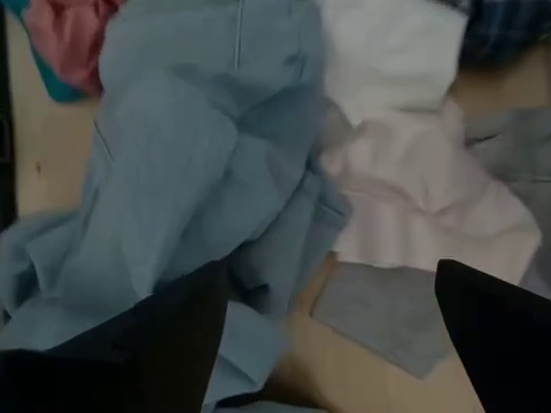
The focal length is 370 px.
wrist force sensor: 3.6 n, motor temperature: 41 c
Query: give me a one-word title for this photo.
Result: laundry
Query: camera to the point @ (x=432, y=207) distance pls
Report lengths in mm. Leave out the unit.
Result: 288
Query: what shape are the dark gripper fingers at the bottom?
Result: they're angular and wedge-like, narrowing toward their tips.
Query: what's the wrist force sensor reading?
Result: the wrist force sensor reads 3.6 n.
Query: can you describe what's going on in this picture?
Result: several pieces of fabric, probably clothes, are spread over a light tan surface in dim lighting. a big crumpled blue one takes up the left side, with pale pink, white and gray ones to the right. two dark gripper fingers poke in from the bottom.
